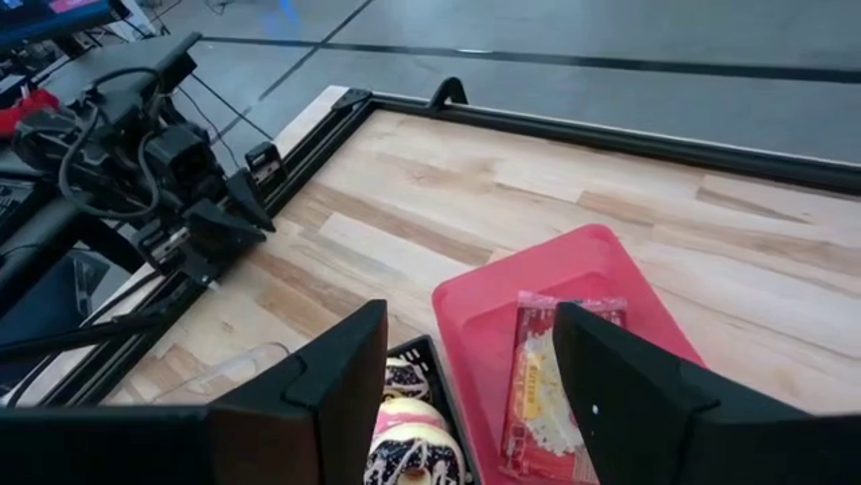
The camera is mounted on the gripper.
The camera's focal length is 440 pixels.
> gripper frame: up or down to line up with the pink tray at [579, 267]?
In the end effector's frame, the vertical direction toward the pink tray at [579, 267] is down.
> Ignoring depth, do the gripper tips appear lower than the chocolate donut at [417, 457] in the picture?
No.
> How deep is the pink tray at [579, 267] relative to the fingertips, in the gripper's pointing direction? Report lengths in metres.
About 0.332 metres along the axis.
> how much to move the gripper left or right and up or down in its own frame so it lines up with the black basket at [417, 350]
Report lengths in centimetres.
It's 2.4 centimetres left and 19.3 centimetres down in the gripper's frame.
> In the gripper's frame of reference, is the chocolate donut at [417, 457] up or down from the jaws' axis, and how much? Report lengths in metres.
Move the gripper 0.216 metres down.
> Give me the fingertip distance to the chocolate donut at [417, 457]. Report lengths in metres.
About 0.270 metres from the chocolate donut at [417, 457].
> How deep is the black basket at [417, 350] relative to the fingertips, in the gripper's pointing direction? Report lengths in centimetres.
Around 26.9 centimetres forward.
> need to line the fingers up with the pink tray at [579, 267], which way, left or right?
Pretty sure it's right.
